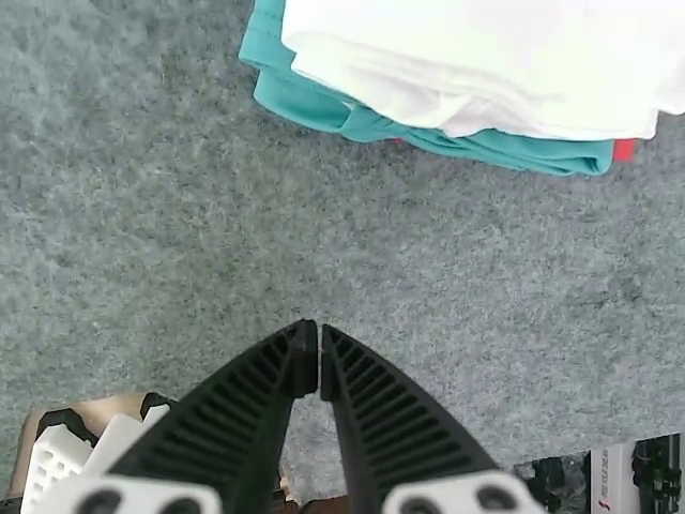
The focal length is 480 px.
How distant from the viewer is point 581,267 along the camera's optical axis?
0.257 metres

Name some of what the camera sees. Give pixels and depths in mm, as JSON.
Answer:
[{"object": "white shirt", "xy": [482, 55], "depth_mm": 159}, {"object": "teal shirt", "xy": [322, 102], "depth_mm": 187}]

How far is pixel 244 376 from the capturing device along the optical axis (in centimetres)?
10.7

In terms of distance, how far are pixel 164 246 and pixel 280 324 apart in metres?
0.069

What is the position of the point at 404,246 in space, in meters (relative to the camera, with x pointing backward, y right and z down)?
(-0.244, 0.026, -0.005)

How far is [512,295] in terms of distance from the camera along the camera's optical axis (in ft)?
0.850

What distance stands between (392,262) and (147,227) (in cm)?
12.0

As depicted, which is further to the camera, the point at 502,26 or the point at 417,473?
the point at 502,26

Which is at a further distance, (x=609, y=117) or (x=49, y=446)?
(x=49, y=446)

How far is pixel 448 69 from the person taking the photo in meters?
0.161

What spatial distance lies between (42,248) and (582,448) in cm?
32.0

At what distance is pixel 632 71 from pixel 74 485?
184mm

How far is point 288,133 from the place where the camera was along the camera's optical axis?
221 mm

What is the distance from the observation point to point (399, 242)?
0.243m

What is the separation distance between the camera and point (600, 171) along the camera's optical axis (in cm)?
18.4

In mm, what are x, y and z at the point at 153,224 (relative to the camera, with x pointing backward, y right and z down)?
(-229, -94, -16)

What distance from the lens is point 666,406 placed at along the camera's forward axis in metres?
0.293

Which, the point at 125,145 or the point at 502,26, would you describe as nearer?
the point at 502,26
